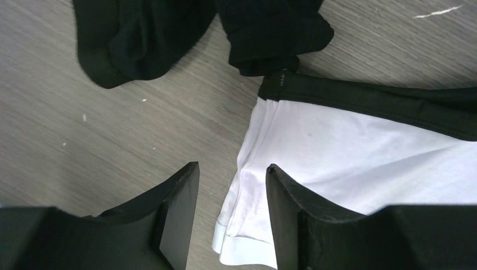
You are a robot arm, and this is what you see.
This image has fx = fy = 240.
Assuming the gripper does not move, does the black waistband at (439, 111) need to slide leftward to line up with it?
yes
The gripper should back off from the white cloth at (372, 161); which way should it move sideways?
left
To head to the white cloth at (372, 161), should the black waistband at (439, 111) move down or up in the image?
down
